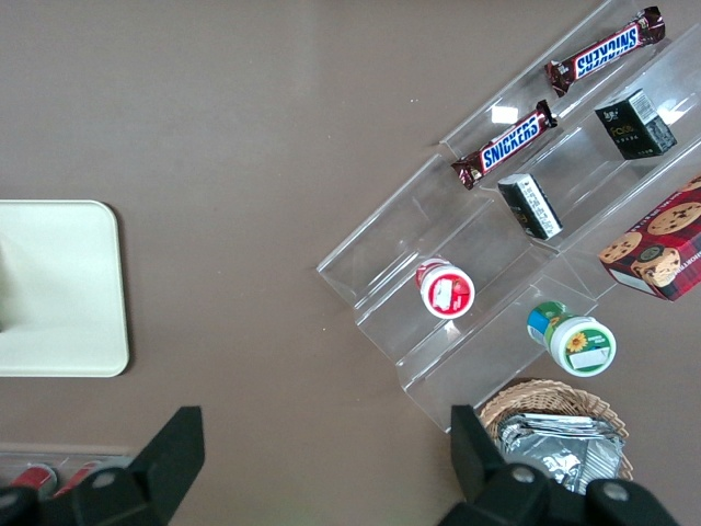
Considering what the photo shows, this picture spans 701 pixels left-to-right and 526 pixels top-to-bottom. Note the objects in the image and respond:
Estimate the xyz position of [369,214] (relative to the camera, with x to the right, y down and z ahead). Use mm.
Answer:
(17, -62, 594)

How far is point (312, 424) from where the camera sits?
0.64 m

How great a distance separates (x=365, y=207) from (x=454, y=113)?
169 millimetres

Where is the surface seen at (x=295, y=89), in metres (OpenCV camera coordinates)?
(-0.081, -0.223, 0.568)

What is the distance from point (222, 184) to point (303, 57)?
0.646 feet

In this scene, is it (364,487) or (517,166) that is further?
(364,487)

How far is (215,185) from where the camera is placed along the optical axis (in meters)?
0.59

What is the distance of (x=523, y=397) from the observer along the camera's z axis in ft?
1.97

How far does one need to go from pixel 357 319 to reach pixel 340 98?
0.961ft

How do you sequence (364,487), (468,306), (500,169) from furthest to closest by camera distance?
(364,487) > (500,169) > (468,306)

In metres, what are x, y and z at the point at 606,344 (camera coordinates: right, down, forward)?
(0.210, 0.072, 0.368)

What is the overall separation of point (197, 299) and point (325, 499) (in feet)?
1.18

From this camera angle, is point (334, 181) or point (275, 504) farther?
point (275, 504)

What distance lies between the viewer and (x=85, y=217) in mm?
598

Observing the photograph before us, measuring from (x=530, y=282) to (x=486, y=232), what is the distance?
0.10 m

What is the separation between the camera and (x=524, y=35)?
0.56 meters

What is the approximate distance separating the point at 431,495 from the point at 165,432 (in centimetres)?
64.8

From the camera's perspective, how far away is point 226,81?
1.862ft

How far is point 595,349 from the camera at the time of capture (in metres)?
0.37

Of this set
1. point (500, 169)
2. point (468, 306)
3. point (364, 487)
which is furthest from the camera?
point (364, 487)

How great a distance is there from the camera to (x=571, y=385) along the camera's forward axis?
0.62 metres

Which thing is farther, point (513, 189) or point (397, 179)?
point (397, 179)

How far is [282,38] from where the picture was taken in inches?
21.95
